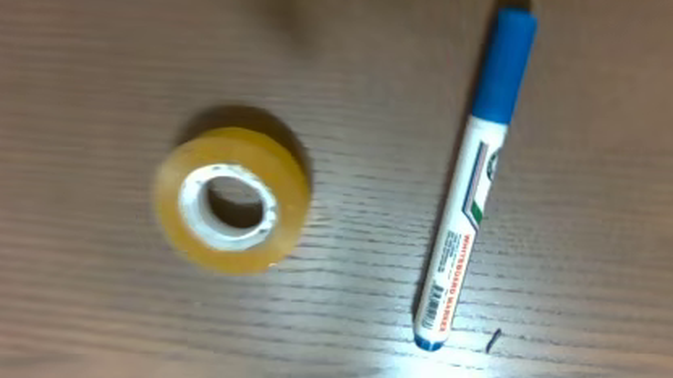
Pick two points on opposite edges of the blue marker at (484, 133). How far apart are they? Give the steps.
True size ~ 13.5 cm
Edge pixels: (423, 347), (520, 10)
Apparent size = sqrt((520 - 423)**2 + (347 - 10)**2) = 351 px
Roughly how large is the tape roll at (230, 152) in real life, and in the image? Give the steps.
True size ~ 5.5 cm
Edge pixels: (158, 175), (304, 223)
Apparent size = sqrt((304 - 158)**2 + (223 - 175)**2) = 154 px
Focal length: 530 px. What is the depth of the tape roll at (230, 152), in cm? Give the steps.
Depth = focal length * true size / apparent size = 530 * 5.5 / 154 = 18.9 cm
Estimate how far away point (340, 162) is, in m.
0.208
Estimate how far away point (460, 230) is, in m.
0.203
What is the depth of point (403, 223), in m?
0.218
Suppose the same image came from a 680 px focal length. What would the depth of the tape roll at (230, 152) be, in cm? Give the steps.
Depth = focal length * true size / apparent size = 680 * 5.5 / 154 = 24.3 cm
